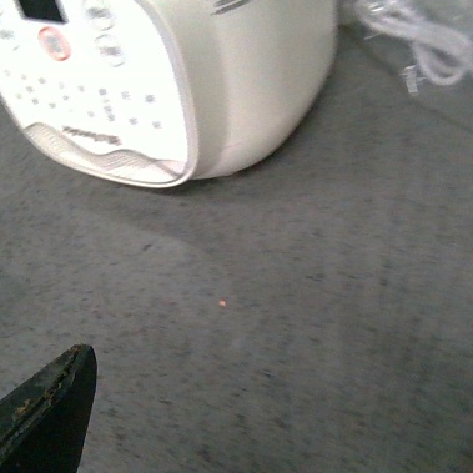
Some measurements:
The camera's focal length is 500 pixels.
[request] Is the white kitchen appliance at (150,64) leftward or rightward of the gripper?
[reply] Left
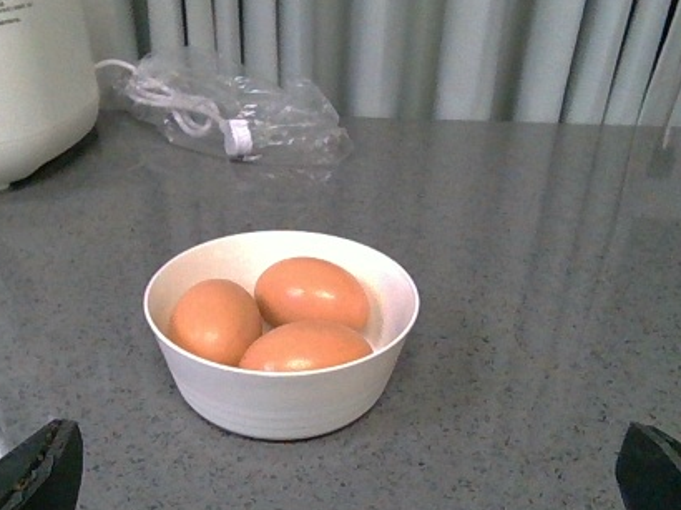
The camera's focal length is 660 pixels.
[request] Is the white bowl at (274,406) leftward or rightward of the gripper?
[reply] Left
